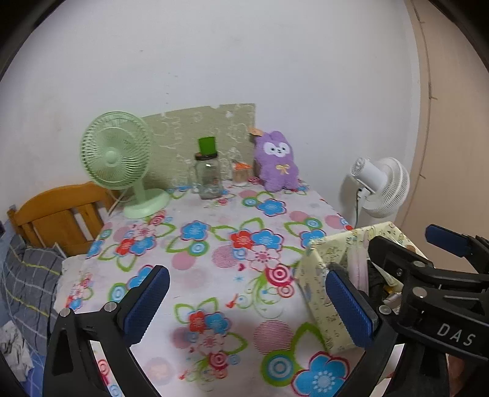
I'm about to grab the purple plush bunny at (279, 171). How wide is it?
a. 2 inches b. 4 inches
b. 4 inches
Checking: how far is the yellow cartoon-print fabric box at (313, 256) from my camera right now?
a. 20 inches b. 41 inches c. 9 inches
c. 9 inches
